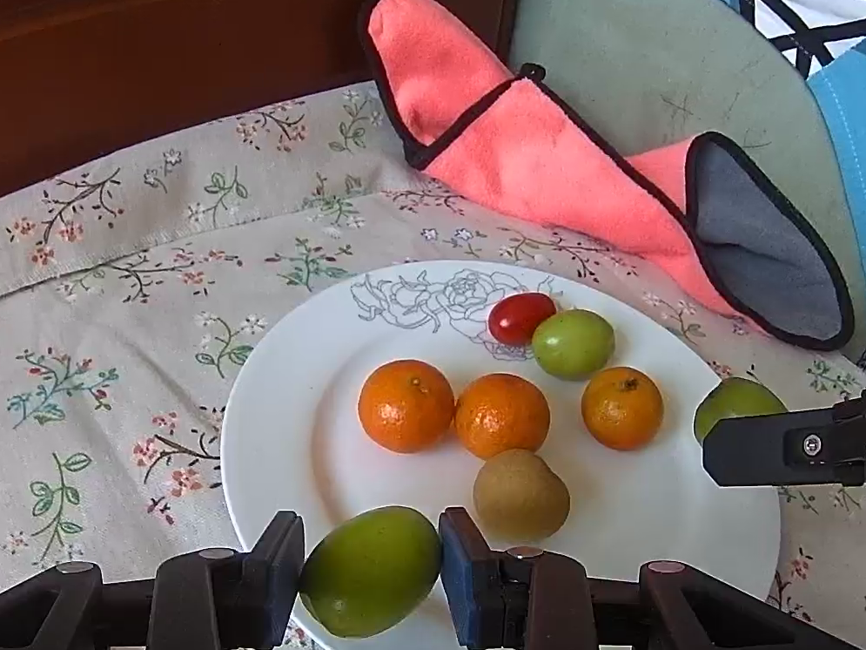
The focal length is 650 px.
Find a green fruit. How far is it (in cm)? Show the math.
Pixel: (575, 342)
Edges: (573, 309), (573, 379)
Span in pixels = 379 - 309 = 70 px
Physical span ≈ 2.8 cm
Depth = focal length · physical span / span in pixels = 650 · 2.8 / 70 = 26.0 cm
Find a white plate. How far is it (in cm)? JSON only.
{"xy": [295, 449], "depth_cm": 22.2}
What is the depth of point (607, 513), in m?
0.22
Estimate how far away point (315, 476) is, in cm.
21.6
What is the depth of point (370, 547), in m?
0.13
